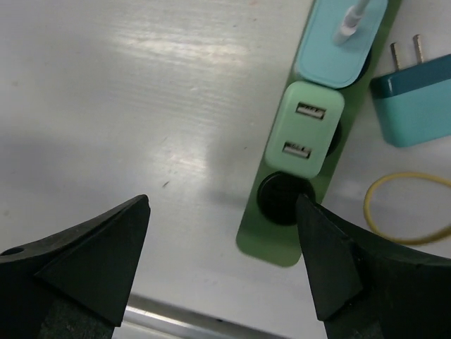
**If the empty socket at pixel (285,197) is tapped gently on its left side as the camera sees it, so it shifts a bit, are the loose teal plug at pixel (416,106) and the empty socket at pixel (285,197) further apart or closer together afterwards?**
closer together

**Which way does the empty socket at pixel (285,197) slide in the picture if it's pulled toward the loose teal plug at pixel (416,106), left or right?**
right

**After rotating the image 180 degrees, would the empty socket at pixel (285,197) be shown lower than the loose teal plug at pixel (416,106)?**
no

